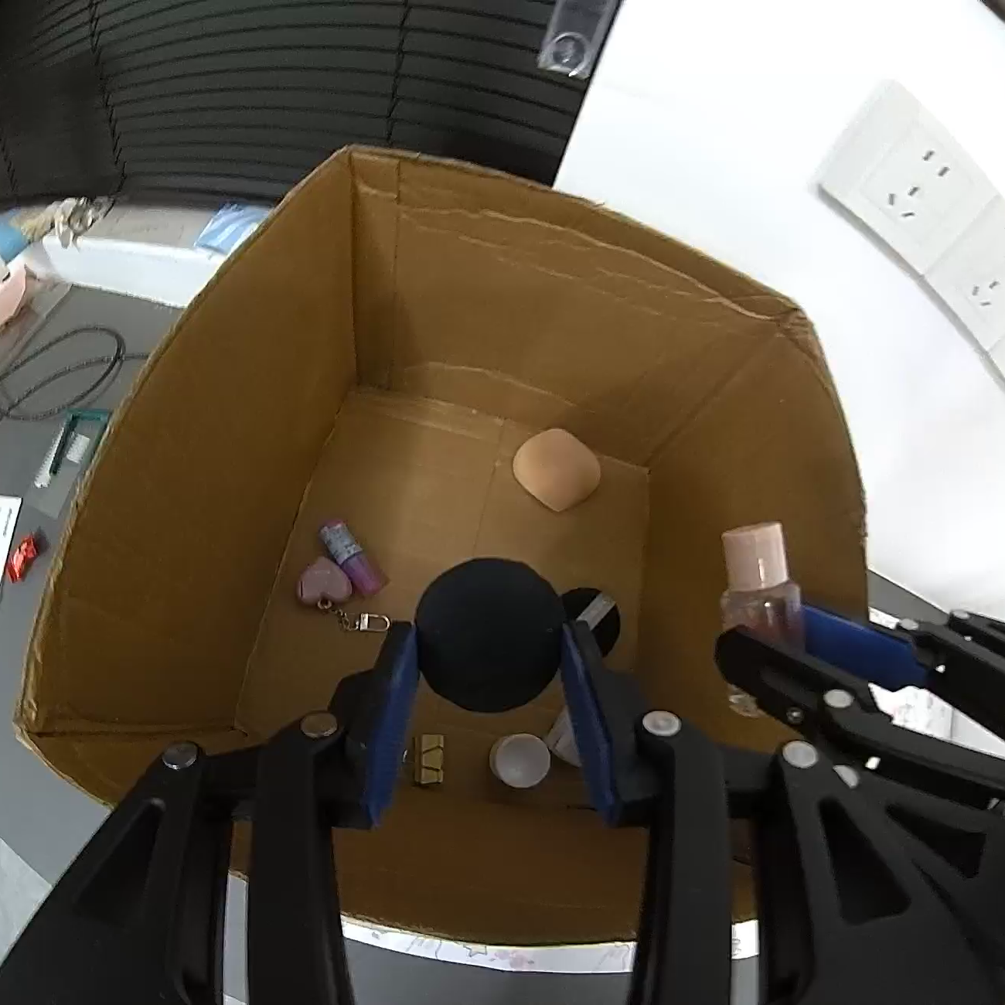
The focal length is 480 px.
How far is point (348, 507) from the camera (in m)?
0.33
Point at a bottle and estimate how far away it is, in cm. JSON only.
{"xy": [759, 598], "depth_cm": 12.1}
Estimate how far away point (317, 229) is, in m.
0.20
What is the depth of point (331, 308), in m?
0.26
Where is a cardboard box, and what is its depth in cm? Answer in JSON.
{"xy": [416, 315], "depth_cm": 30.3}
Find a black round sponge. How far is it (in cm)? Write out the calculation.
Position in the image: (488, 622)
Edge pixels: (417, 635), (560, 635)
Apparent span = 560 - 417 = 143 px
True span ≈ 3.9 cm
Depth = focal length × true span / apparent span = 480 × 3.9 / 143 = 13.1 cm
